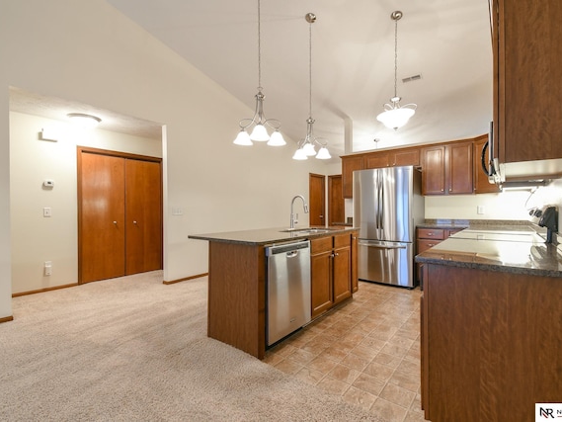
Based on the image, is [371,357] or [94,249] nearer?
[371,357]

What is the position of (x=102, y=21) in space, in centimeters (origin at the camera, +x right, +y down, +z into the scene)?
(-224, -238, 344)

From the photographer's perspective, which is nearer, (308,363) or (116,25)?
(308,363)

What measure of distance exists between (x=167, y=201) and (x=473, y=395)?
399cm

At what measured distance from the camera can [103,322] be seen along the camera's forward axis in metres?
2.75

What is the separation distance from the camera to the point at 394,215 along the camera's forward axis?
387 cm

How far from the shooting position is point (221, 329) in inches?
90.9

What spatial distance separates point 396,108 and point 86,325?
3716mm

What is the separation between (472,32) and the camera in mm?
2782

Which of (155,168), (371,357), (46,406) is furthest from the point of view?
(155,168)

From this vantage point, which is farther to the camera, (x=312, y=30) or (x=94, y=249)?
(x=94, y=249)

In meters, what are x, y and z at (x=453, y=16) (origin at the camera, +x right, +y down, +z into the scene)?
(1.75, -1.97, 2.64)

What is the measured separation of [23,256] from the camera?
143 inches

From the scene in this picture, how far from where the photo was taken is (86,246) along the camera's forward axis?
13.7 ft

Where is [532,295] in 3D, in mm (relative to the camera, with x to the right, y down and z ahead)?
(1057, 356, 1080)

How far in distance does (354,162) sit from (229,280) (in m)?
3.41

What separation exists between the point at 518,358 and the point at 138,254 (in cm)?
513

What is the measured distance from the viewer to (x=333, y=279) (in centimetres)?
290

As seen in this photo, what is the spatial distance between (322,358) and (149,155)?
4481mm

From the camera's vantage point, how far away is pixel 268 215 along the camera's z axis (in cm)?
574

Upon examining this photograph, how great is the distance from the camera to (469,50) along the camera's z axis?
3.02 m

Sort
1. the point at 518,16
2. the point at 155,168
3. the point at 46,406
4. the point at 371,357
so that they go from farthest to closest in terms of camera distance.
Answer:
the point at 155,168 > the point at 371,357 > the point at 46,406 > the point at 518,16

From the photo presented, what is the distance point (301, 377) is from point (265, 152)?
453 centimetres
